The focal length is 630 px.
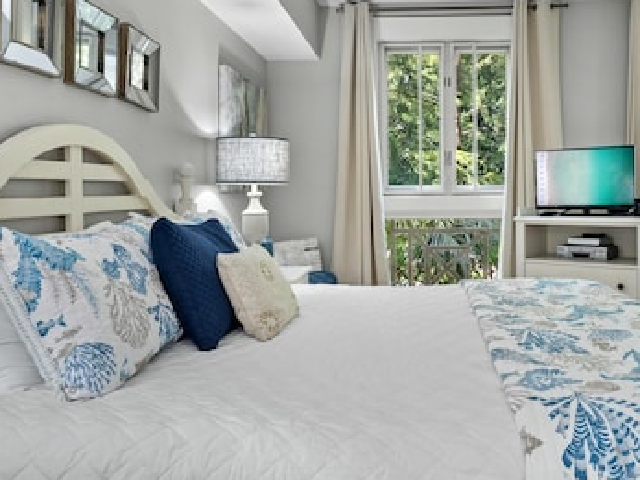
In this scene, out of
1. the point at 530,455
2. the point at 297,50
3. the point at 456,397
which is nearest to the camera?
the point at 530,455

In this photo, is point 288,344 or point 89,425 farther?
point 288,344

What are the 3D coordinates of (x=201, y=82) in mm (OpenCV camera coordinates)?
(-605, -831, 3410)

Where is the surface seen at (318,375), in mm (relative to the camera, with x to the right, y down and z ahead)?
(2, 332, 1592)

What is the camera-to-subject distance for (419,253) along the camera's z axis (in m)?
4.75

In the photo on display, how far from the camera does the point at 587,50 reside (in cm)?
429

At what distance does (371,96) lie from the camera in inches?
176

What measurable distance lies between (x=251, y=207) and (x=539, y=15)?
2.41 m

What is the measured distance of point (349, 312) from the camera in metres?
2.33

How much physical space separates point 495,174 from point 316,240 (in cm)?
143

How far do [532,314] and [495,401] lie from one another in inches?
34.1

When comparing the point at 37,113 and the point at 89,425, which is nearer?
the point at 89,425

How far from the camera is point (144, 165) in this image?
279 centimetres

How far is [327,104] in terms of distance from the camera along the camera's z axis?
468 centimetres

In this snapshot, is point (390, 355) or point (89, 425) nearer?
point (89, 425)

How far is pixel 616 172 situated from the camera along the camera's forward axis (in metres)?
3.88

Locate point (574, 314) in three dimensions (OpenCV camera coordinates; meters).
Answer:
(0.87, 0.26, 2.08)

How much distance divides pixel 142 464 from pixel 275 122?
3.75 m

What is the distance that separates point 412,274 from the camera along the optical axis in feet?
15.7

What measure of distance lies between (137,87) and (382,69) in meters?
2.47

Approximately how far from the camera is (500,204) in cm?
455

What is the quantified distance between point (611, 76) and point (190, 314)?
369cm

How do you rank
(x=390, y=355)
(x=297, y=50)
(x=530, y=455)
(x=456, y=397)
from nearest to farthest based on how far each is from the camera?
(x=530, y=455) < (x=456, y=397) < (x=390, y=355) < (x=297, y=50)
